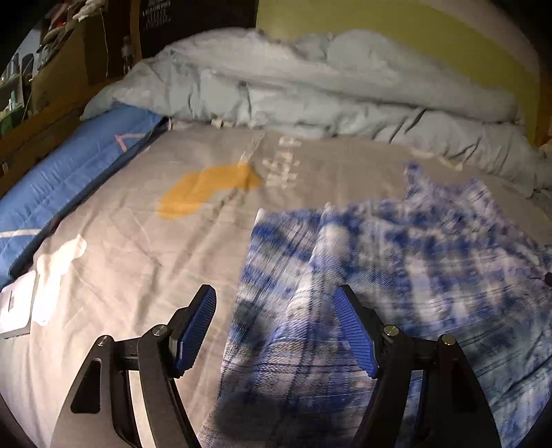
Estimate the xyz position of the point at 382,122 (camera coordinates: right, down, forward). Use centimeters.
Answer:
(21.5, -22.2, 35.1)

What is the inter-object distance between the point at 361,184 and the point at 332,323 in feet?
0.746

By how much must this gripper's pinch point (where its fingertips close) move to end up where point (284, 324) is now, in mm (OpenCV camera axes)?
(5, 18, -17)

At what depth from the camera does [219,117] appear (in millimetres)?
463

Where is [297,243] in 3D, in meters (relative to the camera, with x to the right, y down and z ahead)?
(0.020, 0.011, 0.202)

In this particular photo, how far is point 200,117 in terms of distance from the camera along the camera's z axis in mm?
475

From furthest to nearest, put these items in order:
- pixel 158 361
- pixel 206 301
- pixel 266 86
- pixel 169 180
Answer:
pixel 266 86
pixel 169 180
pixel 206 301
pixel 158 361

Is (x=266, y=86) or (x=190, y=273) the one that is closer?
(x=190, y=273)

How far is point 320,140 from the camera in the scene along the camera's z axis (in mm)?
374

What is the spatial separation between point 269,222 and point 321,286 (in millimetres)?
108

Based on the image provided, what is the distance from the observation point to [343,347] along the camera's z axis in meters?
0.110

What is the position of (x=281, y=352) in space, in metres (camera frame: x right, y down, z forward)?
(0.003, 0.064, 0.100)

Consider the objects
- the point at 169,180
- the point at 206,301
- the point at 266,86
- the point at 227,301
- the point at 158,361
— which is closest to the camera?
the point at 158,361

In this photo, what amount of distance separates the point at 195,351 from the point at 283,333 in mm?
50

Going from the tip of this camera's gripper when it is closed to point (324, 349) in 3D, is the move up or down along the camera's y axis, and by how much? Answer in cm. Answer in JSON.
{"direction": "down", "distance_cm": 3.2}

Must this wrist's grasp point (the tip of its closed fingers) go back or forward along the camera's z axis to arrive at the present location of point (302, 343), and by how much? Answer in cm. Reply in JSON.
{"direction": "back", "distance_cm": 2.8}

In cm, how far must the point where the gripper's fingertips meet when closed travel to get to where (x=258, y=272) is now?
4.7

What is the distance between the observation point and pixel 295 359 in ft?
0.320

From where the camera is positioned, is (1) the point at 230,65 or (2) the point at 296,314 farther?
(1) the point at 230,65

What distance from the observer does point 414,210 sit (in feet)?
0.732

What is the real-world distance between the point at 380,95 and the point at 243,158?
30.5cm

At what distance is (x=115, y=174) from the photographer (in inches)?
13.63

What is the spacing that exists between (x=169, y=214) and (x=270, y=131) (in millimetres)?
287

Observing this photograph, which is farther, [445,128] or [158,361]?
[445,128]

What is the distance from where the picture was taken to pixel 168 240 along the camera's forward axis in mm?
203

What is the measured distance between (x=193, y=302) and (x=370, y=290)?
0.119 m

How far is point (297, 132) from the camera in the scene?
0.392m
